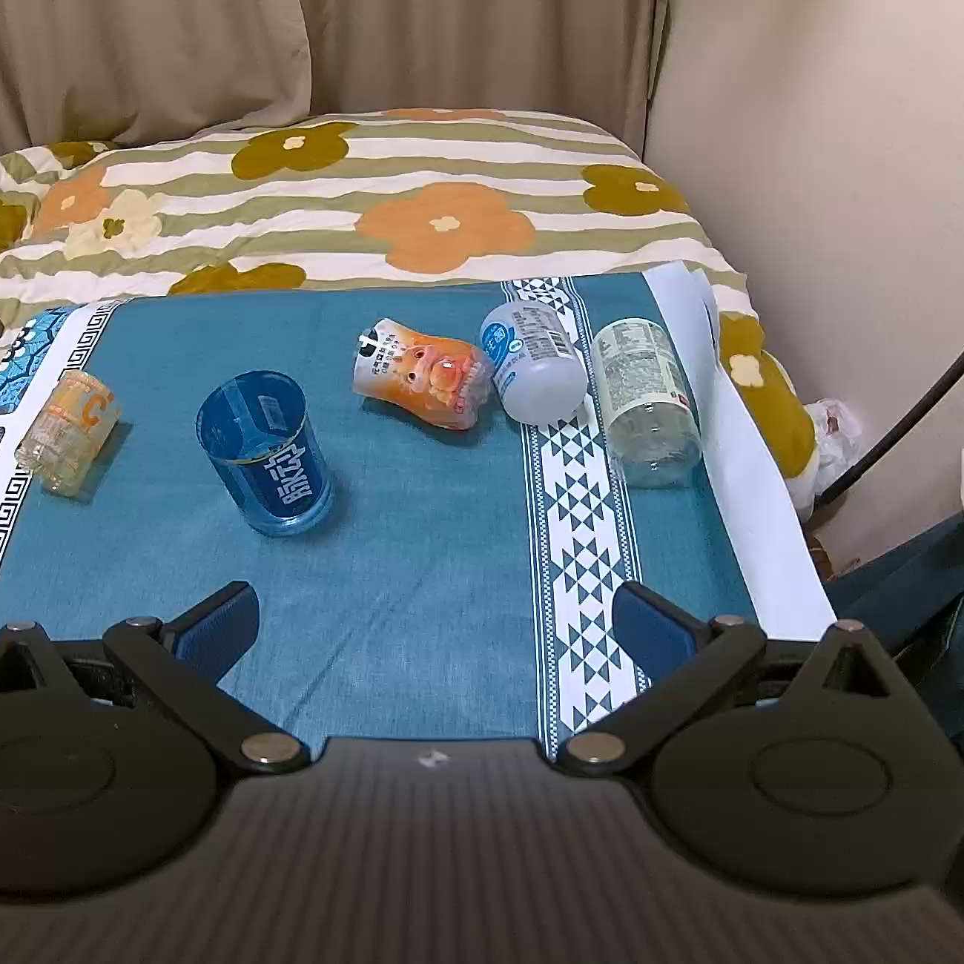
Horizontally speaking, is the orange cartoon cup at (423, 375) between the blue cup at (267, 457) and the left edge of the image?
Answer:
no
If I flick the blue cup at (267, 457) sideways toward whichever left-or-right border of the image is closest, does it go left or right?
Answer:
left
